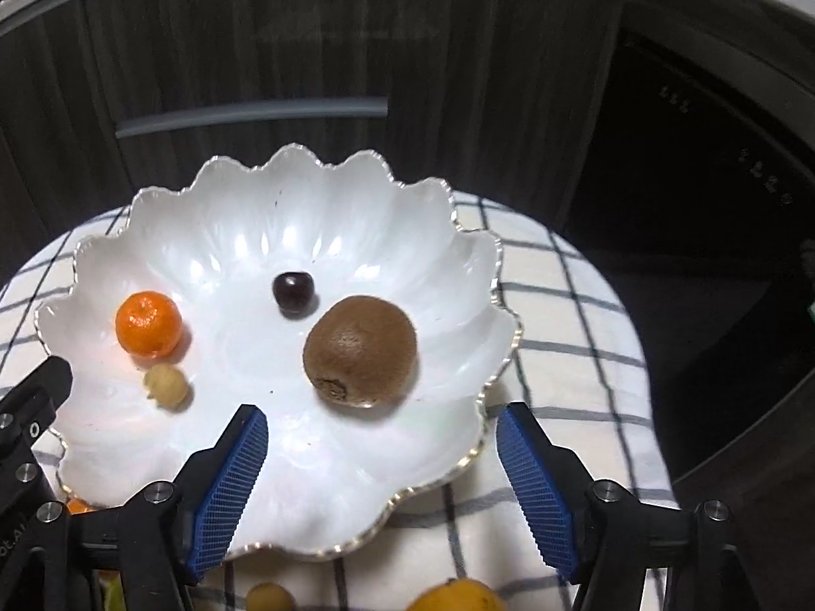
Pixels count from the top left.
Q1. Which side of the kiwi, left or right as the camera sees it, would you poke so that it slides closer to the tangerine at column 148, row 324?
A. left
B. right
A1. B. right

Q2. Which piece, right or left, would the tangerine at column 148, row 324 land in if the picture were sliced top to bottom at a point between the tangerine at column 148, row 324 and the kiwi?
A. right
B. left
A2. B. left

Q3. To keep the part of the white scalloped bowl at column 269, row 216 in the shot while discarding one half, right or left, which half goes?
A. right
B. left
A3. A. right

